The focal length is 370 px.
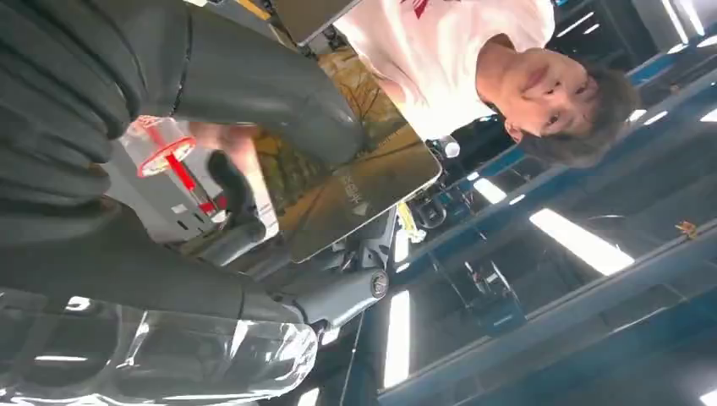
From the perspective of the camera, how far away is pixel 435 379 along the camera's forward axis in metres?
2.399

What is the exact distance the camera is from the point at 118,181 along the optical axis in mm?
1254

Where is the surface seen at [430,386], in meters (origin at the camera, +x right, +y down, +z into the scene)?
(0.472, 1.196, 2.413)

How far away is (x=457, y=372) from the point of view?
7.732 feet

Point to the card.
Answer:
(355, 181)

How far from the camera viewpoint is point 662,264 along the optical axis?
2008mm

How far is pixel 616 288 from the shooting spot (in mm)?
2087

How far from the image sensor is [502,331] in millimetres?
2236

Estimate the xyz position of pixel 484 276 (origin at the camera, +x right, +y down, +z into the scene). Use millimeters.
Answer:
(756, 428, 2219)

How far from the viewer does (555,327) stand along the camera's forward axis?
2192 mm

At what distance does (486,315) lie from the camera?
222.4 cm
